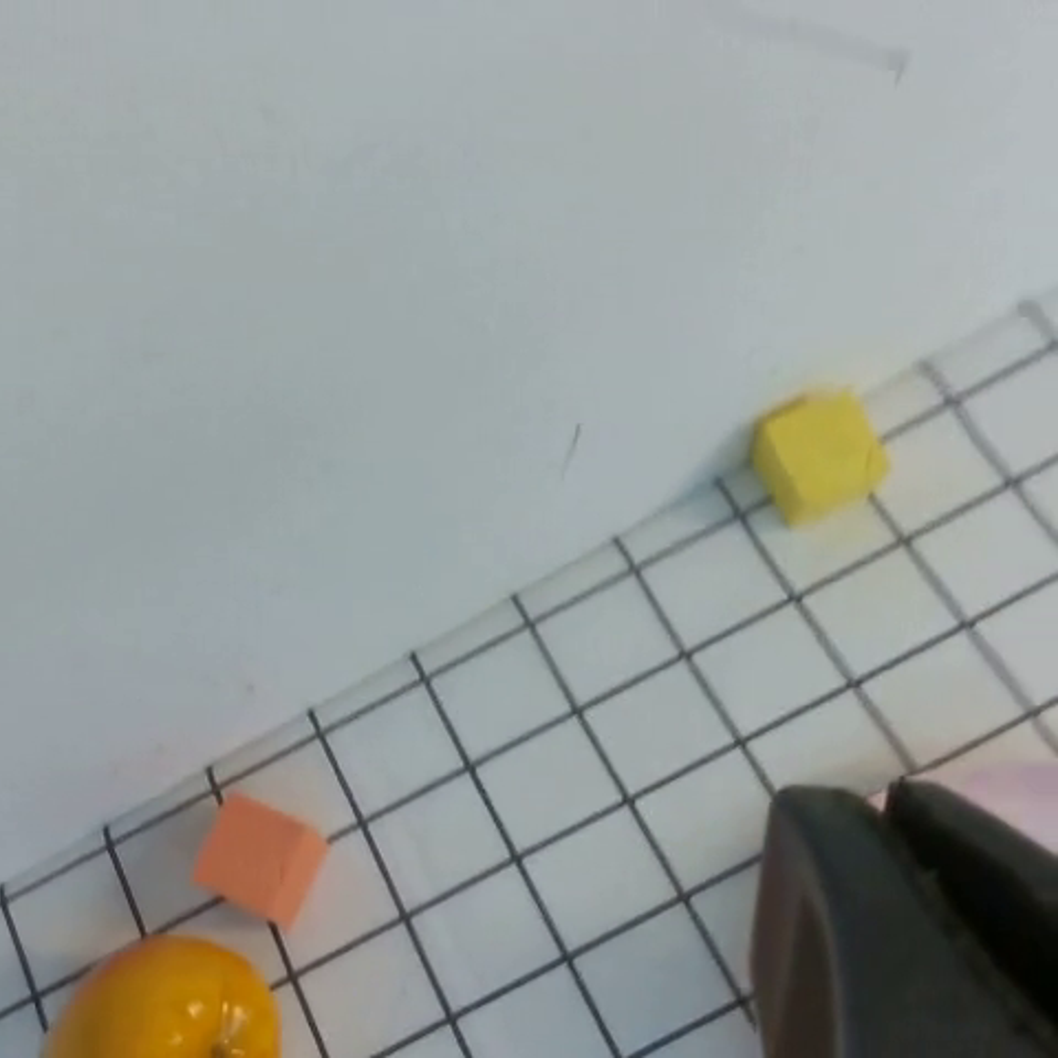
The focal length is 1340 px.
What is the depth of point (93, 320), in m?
0.314
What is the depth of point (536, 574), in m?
0.566
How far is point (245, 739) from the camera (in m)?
0.549
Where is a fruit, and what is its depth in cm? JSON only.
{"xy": [166, 1001], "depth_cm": 46.7}
